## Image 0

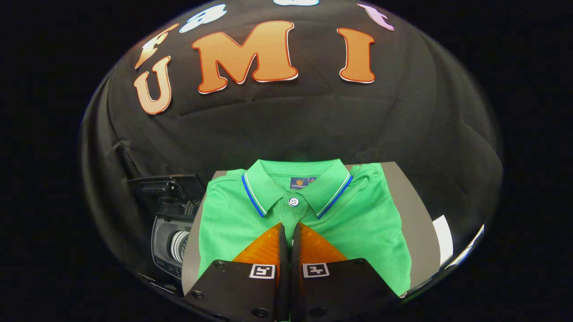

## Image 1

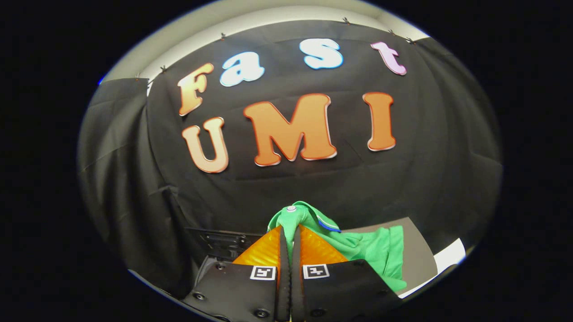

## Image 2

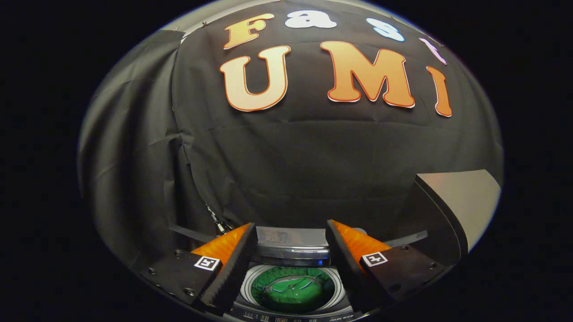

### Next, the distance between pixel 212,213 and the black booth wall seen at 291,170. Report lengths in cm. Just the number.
54.2

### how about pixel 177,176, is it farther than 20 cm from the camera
yes

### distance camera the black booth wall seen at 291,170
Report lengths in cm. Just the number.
62.0

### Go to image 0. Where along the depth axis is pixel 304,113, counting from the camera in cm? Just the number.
52.4

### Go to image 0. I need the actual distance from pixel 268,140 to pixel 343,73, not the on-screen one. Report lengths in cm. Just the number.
43.6

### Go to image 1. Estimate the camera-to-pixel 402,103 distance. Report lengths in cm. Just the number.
46.6

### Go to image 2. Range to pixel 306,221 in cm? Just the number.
71.4

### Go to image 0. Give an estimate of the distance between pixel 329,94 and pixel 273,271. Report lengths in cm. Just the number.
56.7

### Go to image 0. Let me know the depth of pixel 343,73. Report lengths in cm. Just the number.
40.3

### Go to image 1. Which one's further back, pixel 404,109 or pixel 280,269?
pixel 404,109

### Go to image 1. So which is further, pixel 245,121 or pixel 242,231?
pixel 242,231

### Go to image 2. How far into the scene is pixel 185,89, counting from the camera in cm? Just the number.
48.9

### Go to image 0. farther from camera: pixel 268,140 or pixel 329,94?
pixel 268,140

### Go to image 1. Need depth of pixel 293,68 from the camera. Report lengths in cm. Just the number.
50.5

